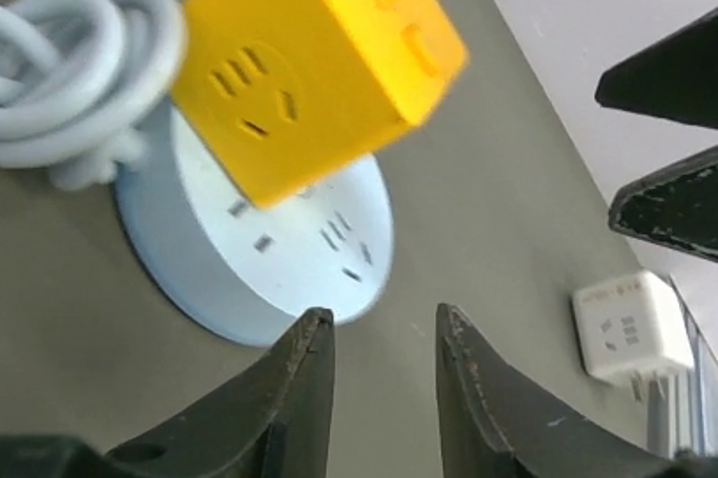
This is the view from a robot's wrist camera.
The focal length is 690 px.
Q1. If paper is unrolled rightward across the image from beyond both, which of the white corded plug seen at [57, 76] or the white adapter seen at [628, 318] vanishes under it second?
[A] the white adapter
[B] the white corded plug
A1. A

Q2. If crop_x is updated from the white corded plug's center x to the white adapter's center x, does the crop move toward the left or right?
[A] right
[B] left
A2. A

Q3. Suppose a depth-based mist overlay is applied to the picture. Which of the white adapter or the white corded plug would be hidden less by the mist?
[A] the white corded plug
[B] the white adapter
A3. A

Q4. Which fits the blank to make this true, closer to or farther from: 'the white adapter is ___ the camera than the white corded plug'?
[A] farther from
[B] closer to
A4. A

